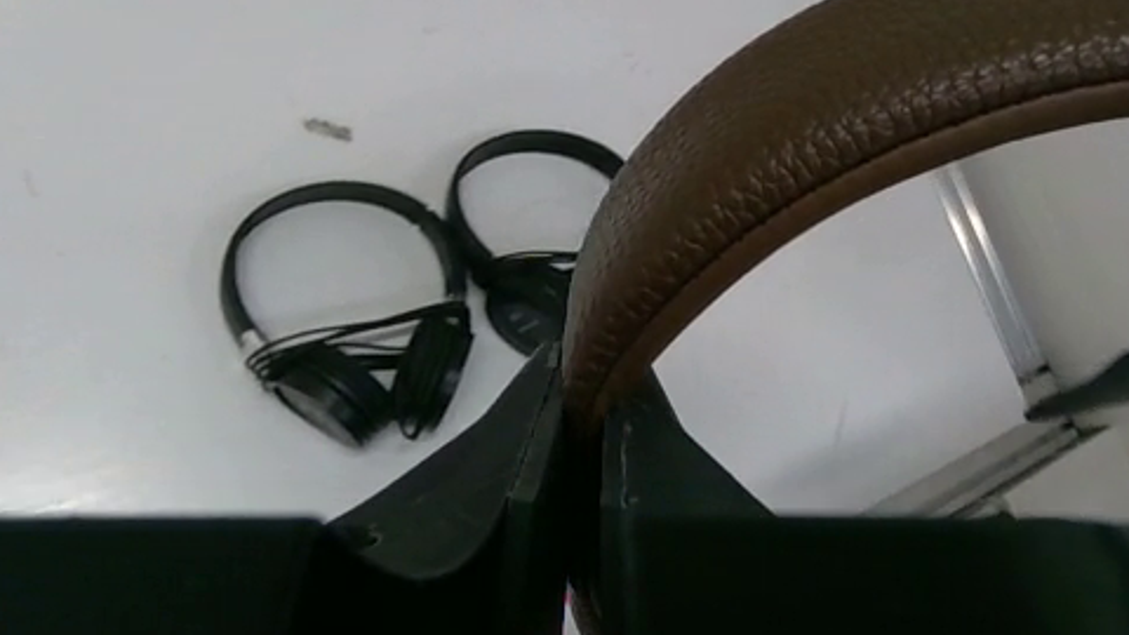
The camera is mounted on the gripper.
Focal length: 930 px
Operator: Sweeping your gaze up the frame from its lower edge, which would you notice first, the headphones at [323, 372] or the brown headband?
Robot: the headphones
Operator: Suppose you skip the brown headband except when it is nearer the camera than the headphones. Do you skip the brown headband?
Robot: no
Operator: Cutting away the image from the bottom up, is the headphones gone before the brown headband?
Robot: yes
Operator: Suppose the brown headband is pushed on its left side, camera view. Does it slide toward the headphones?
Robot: no
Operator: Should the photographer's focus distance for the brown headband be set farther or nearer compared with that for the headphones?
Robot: nearer
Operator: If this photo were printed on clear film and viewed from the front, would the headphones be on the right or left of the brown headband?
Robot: left
